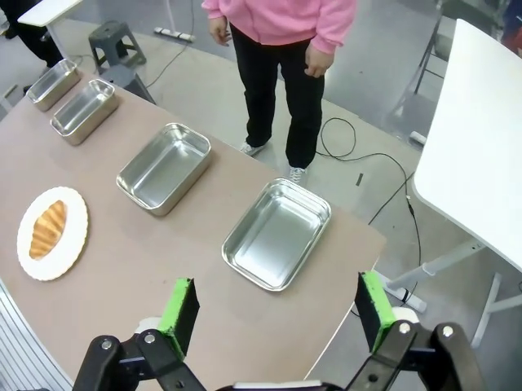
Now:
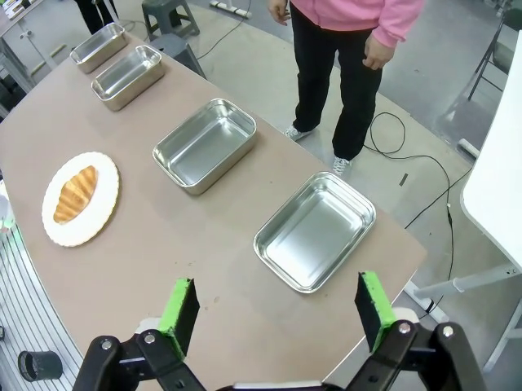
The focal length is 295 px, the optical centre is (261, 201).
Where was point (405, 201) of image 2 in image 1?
[364, 199]
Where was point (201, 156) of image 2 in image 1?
[162, 179]
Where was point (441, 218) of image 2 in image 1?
[402, 210]
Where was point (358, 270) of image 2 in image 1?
[323, 264]
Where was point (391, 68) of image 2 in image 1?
[335, 74]
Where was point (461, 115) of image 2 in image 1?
[409, 109]
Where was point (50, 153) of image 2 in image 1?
[17, 193]
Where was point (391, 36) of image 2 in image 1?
[330, 42]
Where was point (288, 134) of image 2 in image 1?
[242, 151]
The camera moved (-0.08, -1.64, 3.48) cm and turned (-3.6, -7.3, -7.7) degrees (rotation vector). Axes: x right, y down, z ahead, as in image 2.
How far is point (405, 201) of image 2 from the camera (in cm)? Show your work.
Same point in image 1: (364, 199)
Lens distortion: too large to triangulate
Estimated depth ≈ 144.5 cm
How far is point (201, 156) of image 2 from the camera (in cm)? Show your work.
Same point in image 1: (162, 179)
Lens distortion: small
Corrected for the turn = (162, 179) rotated by (3.6, 7.3, 7.7) degrees = (207, 151)
Disparity in x = 207 − 201 = 6 px, too small to triangulate
Estimated depth ≈ 57.9 cm
